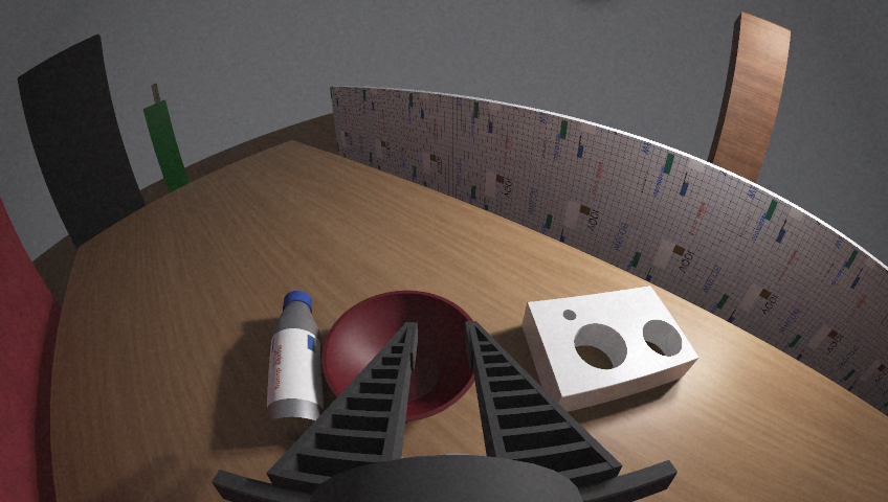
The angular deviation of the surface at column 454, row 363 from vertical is 45 deg.
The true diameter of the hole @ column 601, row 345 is 5.0 cm.
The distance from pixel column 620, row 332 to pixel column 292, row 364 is 27.5 cm.
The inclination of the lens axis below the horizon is 37 deg.
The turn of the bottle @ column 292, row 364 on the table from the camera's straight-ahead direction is 16 deg.
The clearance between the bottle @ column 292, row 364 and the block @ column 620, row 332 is 17.4 cm.
